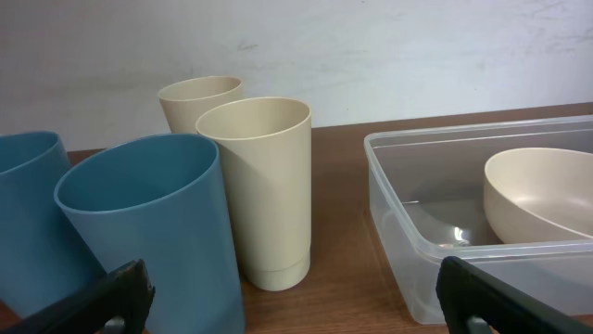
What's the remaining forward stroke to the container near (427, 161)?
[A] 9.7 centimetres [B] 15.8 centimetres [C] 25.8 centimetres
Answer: C
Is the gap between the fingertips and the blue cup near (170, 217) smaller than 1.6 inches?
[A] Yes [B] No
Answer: B
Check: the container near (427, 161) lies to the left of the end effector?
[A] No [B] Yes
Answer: A
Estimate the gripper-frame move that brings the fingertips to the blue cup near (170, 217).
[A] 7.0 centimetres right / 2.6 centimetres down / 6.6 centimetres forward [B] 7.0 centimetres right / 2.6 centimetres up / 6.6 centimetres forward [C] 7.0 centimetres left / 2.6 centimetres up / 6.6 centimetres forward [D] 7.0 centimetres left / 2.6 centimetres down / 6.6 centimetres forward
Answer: D
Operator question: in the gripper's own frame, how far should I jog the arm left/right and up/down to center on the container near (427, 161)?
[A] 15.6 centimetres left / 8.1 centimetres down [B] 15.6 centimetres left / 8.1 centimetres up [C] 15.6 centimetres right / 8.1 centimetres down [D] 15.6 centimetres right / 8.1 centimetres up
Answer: C
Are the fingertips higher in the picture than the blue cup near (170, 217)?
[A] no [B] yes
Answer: A
